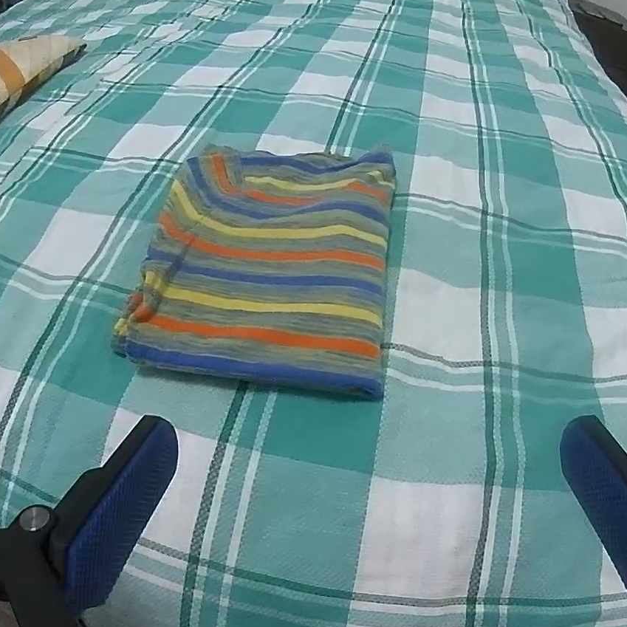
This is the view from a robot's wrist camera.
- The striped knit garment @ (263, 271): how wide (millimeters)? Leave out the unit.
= 184
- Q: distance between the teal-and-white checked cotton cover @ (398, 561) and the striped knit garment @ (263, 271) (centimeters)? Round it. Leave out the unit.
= 23
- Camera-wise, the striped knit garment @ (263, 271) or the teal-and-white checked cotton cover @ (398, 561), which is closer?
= teal-and-white checked cotton cover
